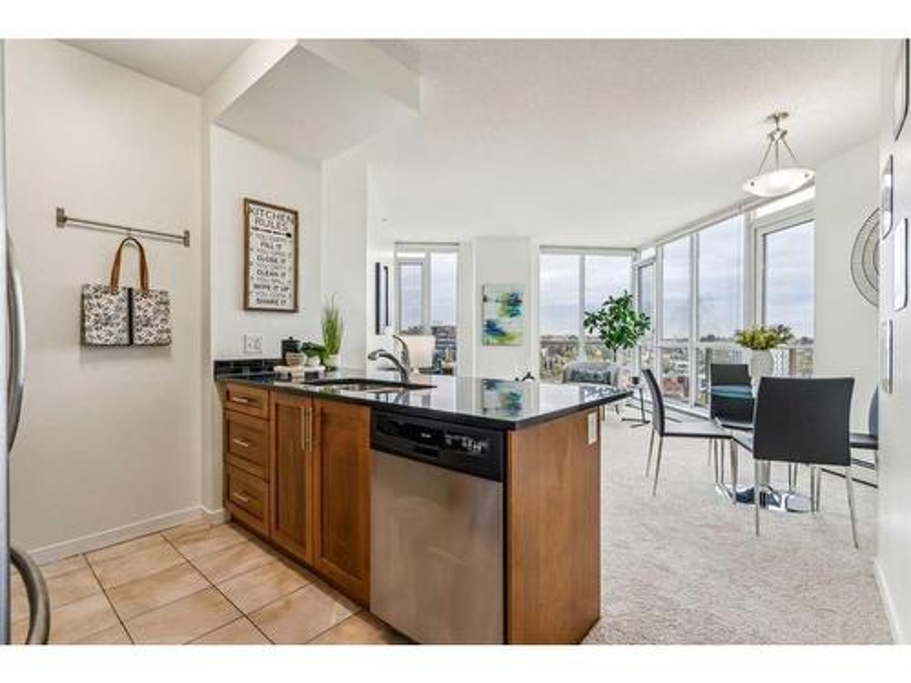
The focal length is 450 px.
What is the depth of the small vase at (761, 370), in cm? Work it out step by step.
Opposite edges: (756, 349), (756, 388)
Actual span ≈ 24.5 cm
Span in the image = 388 - 349 = 39 px
Distance from the camera = focal length * actual span / span in the image = 450 * 24.5 / 39 = 282.7 cm
